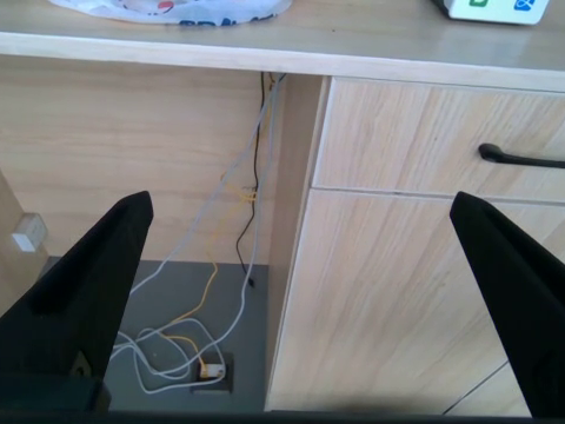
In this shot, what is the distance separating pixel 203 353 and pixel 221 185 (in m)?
0.48

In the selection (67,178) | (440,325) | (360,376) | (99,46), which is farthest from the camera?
(67,178)

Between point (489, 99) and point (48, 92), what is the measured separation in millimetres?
902

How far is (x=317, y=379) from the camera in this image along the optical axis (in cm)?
82.4

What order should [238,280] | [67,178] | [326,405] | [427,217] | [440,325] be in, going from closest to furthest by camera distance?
[427,217]
[440,325]
[326,405]
[67,178]
[238,280]

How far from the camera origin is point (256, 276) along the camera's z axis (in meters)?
1.29

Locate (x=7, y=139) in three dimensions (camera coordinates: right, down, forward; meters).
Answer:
(-0.680, -0.179, 0.984)

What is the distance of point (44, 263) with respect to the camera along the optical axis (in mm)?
1260

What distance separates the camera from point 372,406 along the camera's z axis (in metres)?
0.94

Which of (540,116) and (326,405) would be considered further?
(326,405)

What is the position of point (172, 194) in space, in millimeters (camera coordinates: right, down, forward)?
(-305, -44, 1111)

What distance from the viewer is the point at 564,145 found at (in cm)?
40.3

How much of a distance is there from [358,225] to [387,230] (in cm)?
3.9

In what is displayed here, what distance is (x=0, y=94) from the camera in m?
0.90

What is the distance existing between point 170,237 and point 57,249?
385 millimetres

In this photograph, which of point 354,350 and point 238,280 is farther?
point 238,280

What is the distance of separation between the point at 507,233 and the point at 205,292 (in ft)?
3.93

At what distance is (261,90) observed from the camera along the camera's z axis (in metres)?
0.88

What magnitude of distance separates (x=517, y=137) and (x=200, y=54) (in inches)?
12.13

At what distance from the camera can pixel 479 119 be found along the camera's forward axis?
38.0 centimetres

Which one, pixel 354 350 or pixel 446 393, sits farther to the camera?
pixel 446 393

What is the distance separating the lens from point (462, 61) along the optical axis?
345mm

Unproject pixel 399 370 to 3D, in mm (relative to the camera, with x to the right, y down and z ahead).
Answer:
(233, 317, 790)
